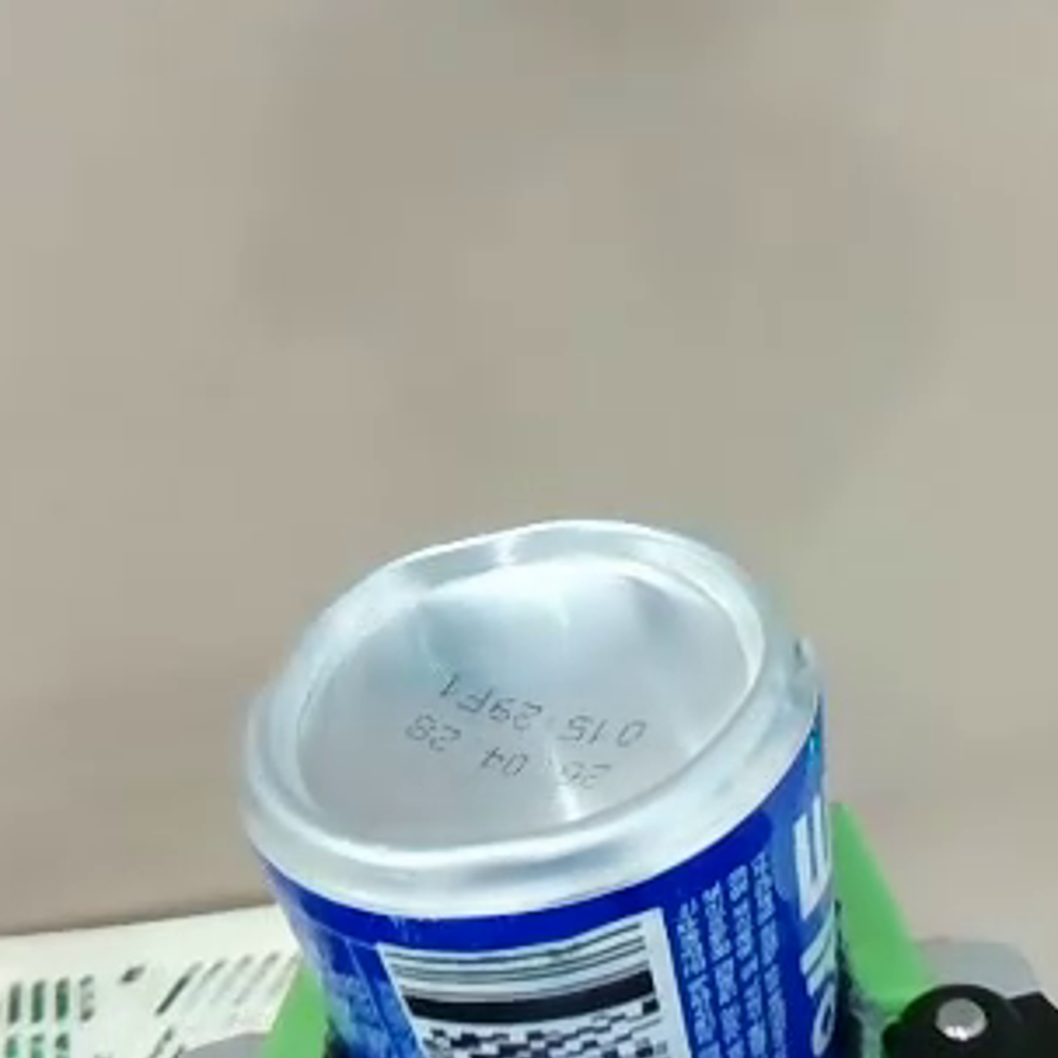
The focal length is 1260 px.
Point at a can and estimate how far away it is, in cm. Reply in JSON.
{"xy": [539, 829], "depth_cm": 9.2}
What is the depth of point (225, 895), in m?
0.499
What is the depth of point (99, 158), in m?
0.387
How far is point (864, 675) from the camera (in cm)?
46.0
